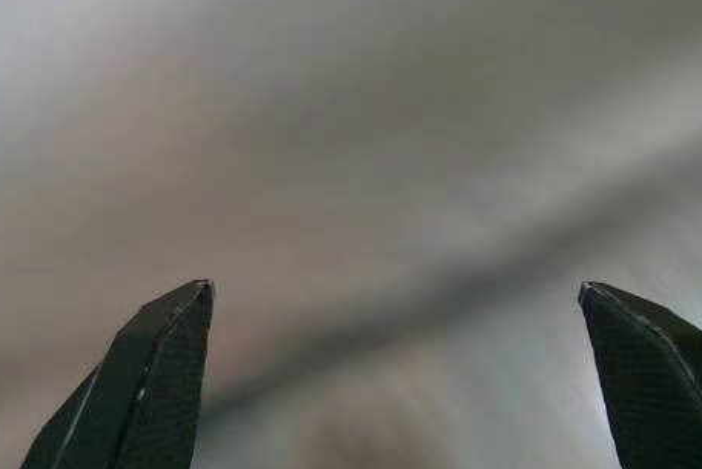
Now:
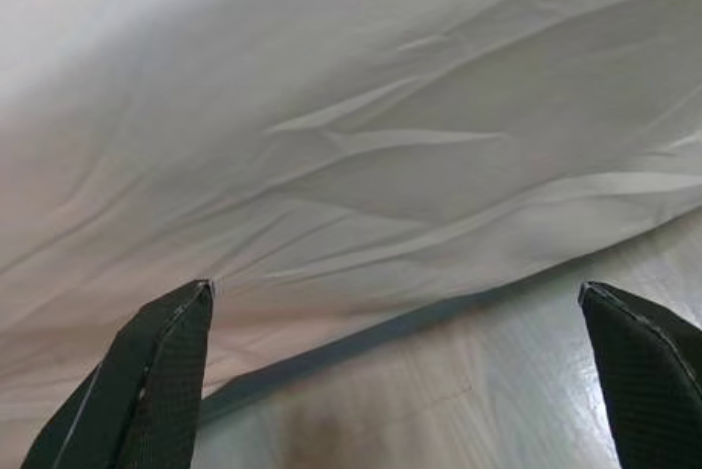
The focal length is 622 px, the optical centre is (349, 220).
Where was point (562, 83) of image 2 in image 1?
[433, 273]
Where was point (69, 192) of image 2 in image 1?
hidden
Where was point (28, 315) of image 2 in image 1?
out of view
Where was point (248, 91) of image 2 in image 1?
hidden
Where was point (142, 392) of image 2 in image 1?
on the gripper
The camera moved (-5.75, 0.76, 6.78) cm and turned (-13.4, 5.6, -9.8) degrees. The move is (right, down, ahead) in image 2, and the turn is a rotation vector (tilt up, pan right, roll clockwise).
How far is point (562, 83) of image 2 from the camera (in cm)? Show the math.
Match in image 1: (433, 273)
Lens distortion: small
Without the rotation = (433, 273) rotated by (13.4, -5.6, 9.8) degrees = (374, 136)
Disparity in x = 374 - 562 = -188 px
Pixels from centre = 374 - 349 = 25 px
Depth = (focal length · move right - pixels from centre · move ahead) / disparity = (622 · (-5.75) - 25 · 6.78) / (-188) = (-3576.5 - 169.5) / (-188) = -3746 / (-188) = 19.9 cm
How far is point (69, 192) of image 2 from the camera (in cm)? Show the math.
Match in image 1: hidden, so can't triangulate
Estimated depth ≈ 16.7 cm
